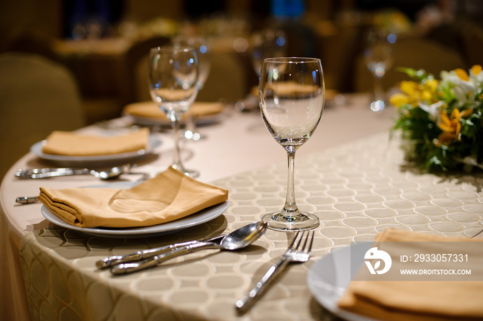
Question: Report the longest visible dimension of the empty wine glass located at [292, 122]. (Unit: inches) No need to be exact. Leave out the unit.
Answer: 7

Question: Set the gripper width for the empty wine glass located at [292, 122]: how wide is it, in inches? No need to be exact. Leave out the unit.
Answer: 2

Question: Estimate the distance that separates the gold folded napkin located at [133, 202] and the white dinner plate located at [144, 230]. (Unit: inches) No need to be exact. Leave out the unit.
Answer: 4

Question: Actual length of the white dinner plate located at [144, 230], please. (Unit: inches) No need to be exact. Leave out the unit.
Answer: 8

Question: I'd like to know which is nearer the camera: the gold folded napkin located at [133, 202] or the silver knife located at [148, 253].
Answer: silver knife

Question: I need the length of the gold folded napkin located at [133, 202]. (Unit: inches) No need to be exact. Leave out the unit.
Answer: 8

